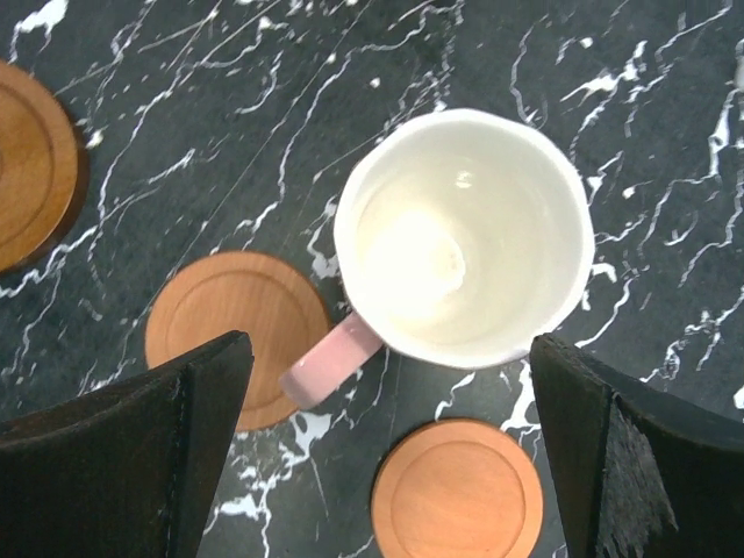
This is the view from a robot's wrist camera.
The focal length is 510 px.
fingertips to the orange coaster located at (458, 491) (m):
0.145
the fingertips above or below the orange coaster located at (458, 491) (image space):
above
